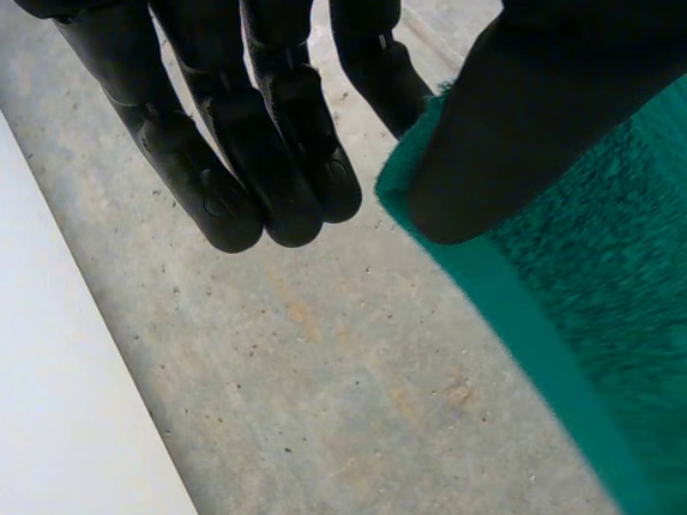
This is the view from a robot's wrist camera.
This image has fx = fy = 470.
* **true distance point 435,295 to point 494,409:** 133 millimeters.
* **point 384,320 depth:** 541 millimeters.
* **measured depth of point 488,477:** 476 millimeters.
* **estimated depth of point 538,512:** 459 millimeters.
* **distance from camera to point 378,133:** 589 millimeters.
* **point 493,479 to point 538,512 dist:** 49 millimeters.
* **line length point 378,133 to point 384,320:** 233 millimeters.
